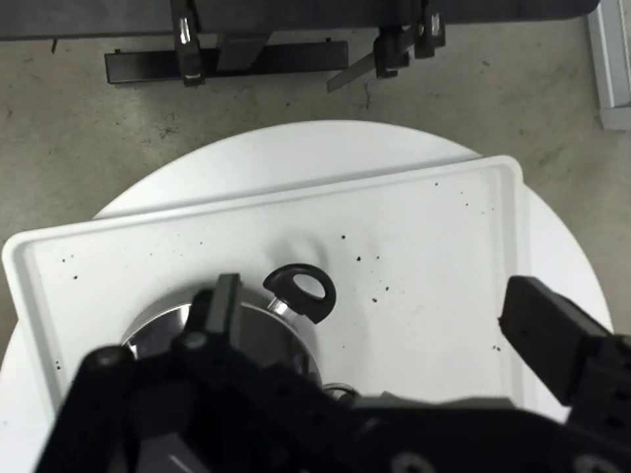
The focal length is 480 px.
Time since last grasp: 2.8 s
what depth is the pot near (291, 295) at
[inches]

It's roughly 21 in from the lens.

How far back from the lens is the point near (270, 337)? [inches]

The point near (270, 337) sits about 22 in away.

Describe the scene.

A shiny metal pot with a black handle sits in a white tray scattered with small dark specks. The tray is on a round white surface above a grayish floor, with a dark table edge at the top. Black gripper parts cover the bottom of the view.

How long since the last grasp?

2.8 s

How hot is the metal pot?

Can't tell from the photo

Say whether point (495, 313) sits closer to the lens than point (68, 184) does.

yes

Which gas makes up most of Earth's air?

Nitrogen

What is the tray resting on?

A round white surface

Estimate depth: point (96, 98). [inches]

53 in.

